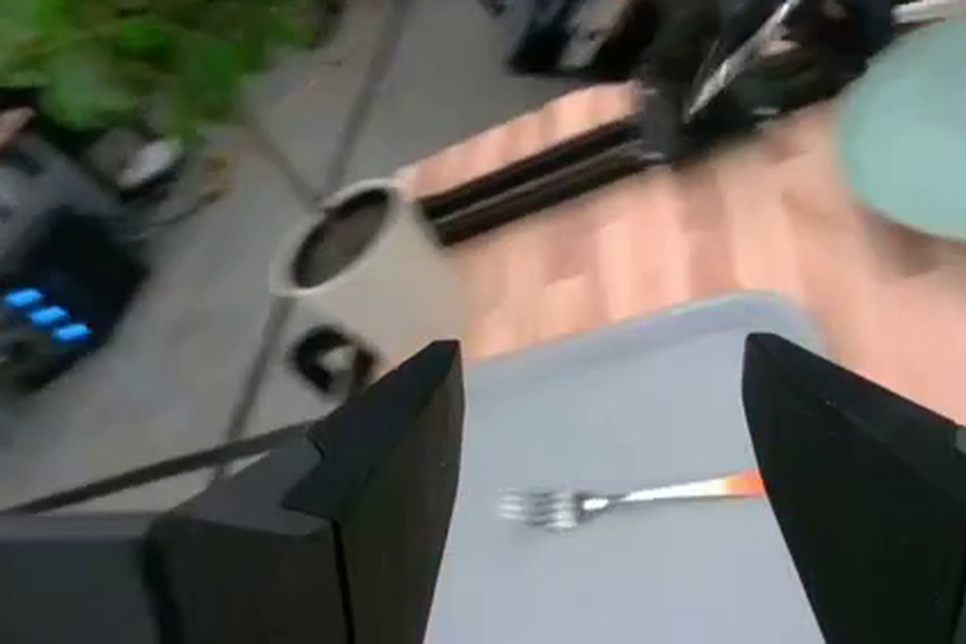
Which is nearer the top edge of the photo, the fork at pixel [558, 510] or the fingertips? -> the fingertips
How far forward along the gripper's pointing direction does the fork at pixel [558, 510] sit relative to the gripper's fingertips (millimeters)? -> 317
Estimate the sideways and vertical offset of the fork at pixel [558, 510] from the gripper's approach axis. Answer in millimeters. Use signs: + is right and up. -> [7, -291]
